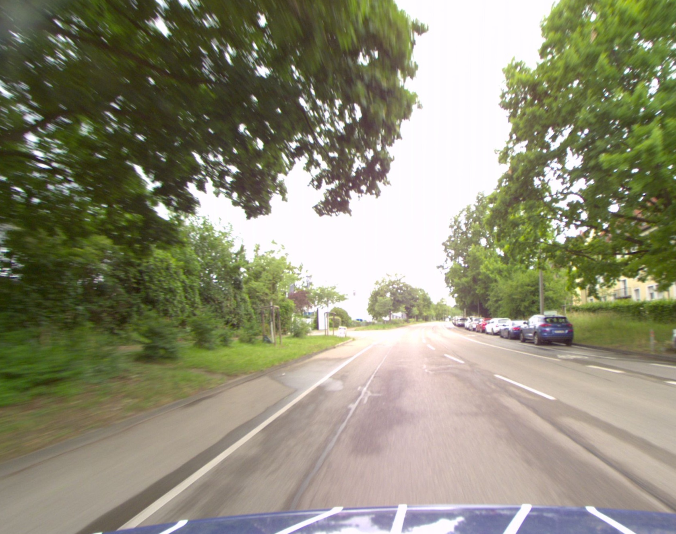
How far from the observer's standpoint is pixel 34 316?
12.9 m

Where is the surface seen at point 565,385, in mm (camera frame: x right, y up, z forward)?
(5533, -2820, 7753)

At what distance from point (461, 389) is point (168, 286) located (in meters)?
14.3

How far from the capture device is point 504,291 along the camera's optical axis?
40.7 meters

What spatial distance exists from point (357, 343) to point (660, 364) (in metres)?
17.8

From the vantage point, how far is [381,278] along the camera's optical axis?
78.1 m

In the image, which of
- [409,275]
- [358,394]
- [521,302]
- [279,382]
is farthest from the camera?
[409,275]

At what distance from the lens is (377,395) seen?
783cm

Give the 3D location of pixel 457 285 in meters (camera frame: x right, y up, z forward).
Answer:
(16.71, -2.39, 48.67)

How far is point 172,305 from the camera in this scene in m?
18.3

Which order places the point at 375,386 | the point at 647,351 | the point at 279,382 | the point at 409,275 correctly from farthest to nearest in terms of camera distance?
the point at 409,275 > the point at 647,351 > the point at 279,382 > the point at 375,386

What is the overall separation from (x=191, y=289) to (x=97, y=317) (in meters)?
4.56

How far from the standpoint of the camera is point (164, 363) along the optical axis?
10.9 metres

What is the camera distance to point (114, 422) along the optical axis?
6162 millimetres

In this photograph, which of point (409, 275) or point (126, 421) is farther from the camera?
point (409, 275)

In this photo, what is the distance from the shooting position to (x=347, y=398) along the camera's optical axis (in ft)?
25.5

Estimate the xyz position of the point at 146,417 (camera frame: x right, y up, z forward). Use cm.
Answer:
(-316, -257, 658)

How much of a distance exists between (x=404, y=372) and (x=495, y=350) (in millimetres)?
8329

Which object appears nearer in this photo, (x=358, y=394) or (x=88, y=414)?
(x=88, y=414)

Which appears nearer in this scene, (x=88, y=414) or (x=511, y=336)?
(x=88, y=414)

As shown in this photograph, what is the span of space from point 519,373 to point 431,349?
9505mm

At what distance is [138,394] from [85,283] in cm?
861

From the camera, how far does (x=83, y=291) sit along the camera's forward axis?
14684 mm
